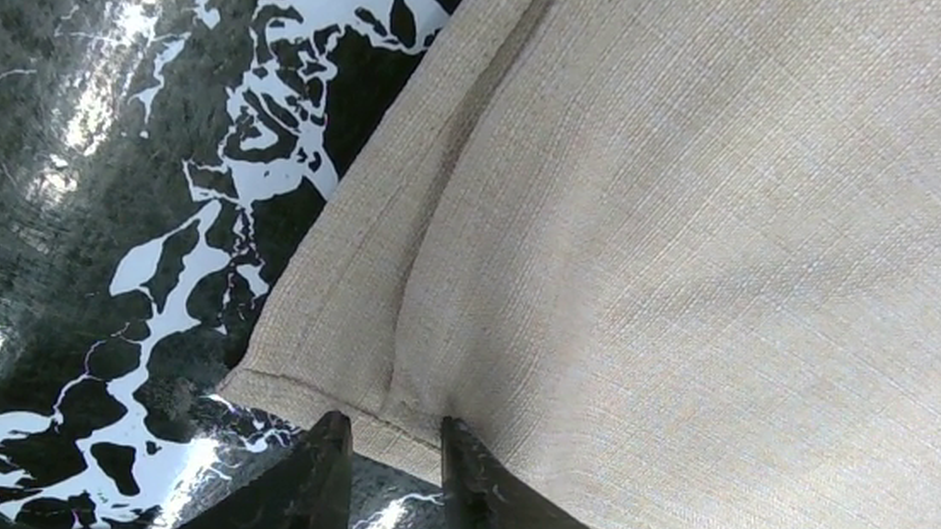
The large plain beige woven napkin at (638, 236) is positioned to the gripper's right.
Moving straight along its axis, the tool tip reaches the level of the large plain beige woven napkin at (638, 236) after 0.024 m.
